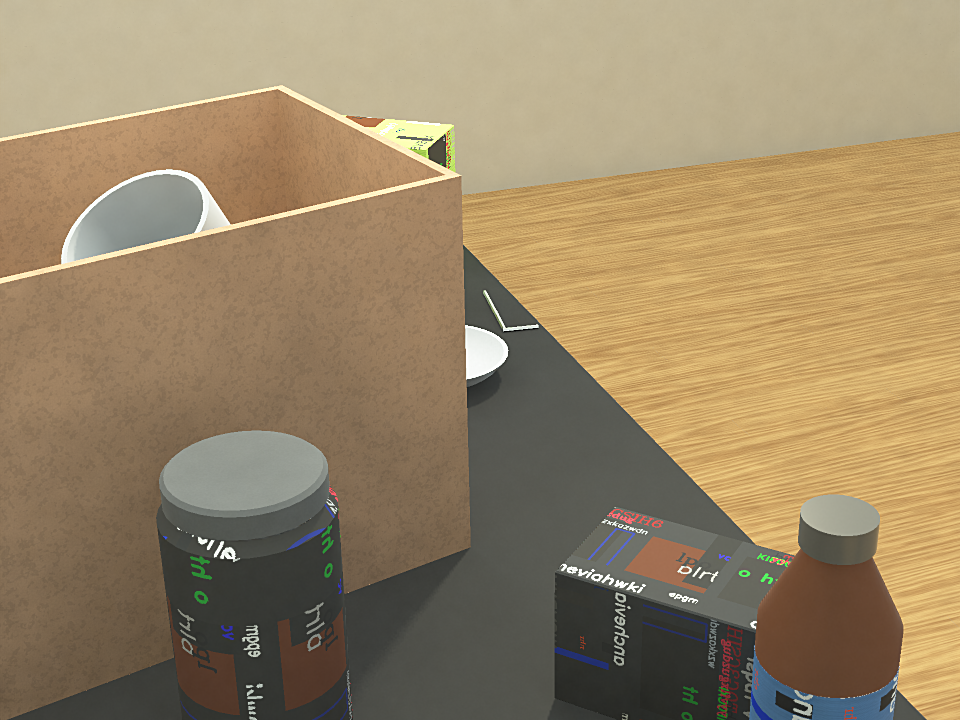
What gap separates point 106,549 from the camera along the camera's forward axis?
0.740 metres

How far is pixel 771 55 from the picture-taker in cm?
358.4

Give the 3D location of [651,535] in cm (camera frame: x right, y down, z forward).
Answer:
(8.2, 8.4, 74.3)

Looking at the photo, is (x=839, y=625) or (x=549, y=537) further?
(x=549, y=537)

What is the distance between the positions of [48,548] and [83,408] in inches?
2.79

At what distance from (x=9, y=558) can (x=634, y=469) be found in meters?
0.389

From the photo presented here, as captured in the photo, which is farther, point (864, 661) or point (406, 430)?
point (406, 430)

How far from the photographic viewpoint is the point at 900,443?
2437 mm

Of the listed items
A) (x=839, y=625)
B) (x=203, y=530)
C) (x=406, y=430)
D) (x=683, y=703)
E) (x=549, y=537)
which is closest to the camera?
(x=839, y=625)

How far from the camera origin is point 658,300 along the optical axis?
294.9 centimetres

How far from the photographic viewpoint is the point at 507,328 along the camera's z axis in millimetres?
1125

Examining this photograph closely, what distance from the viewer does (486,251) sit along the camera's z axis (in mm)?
3187

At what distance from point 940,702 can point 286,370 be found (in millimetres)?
1349

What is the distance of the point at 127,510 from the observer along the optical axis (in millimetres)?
738

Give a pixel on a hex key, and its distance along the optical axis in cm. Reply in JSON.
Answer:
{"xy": [501, 322], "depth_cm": 113.5}

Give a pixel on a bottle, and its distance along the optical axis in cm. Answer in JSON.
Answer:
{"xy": [828, 623], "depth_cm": 59.0}

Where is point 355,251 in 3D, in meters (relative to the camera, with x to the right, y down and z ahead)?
(-0.061, -0.053, 0.756)

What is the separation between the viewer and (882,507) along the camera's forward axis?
89.30 inches

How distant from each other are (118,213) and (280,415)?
5.20 inches
